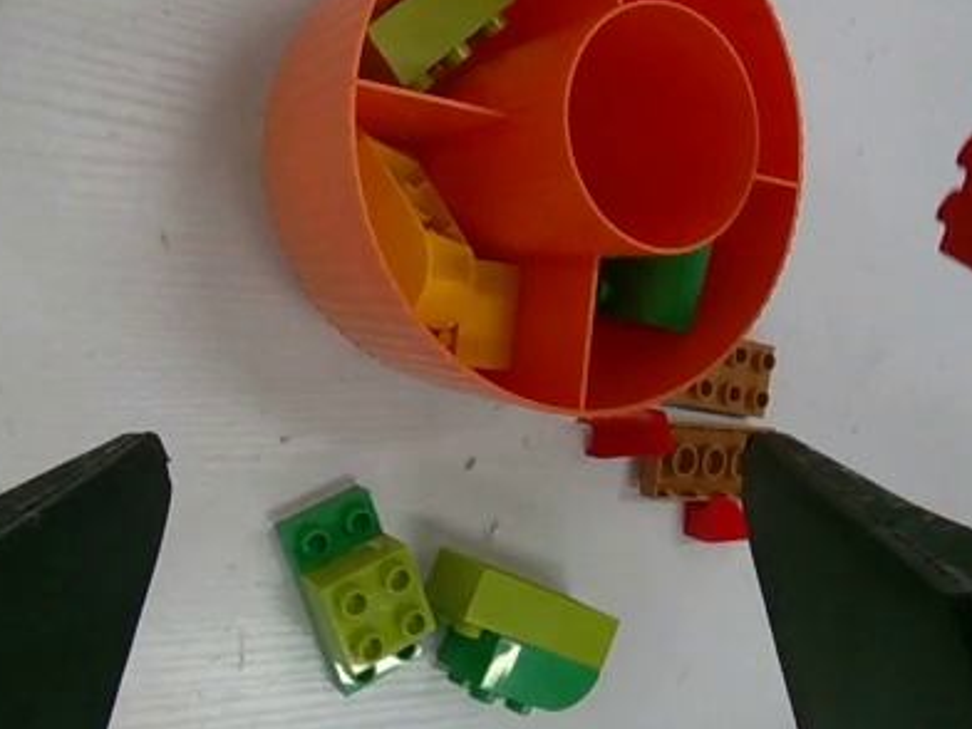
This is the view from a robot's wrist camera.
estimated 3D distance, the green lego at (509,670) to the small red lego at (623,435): 0.096 meters.
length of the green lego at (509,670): 0.054 meters.
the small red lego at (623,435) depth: 0.367 meters.
